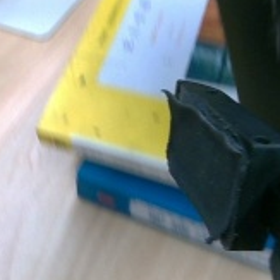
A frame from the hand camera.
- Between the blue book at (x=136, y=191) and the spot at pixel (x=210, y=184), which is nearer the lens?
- The spot at pixel (x=210, y=184).
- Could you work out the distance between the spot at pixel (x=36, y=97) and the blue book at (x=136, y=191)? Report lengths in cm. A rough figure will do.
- Approximately 13cm.
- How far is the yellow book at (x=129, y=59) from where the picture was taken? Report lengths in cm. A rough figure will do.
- Approximately 22cm.
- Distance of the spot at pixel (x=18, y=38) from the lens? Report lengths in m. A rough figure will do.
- Approximately 0.33m.
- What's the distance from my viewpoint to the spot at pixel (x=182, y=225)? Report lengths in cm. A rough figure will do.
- Approximately 22cm.
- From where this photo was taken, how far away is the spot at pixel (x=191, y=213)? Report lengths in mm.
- Approximately 211mm.
